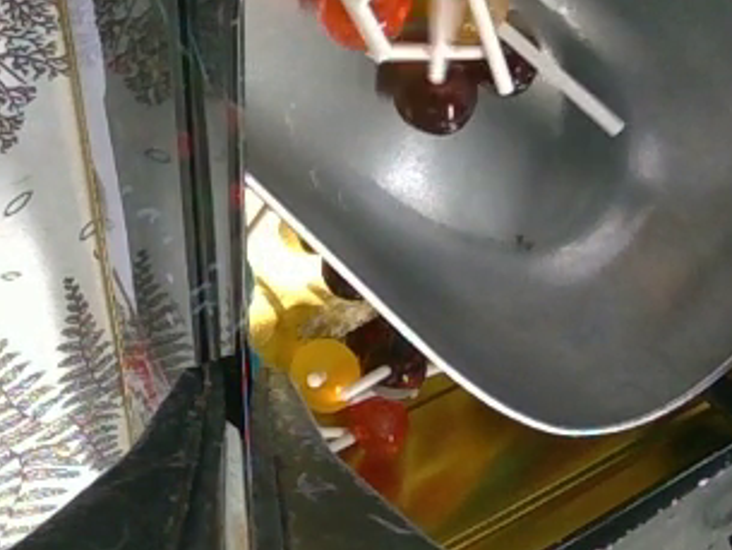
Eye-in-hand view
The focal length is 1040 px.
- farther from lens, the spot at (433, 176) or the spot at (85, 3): The spot at (433, 176)
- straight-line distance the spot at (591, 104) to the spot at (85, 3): 10.2 centimeters
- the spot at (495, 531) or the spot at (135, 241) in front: The spot at (135, 241)
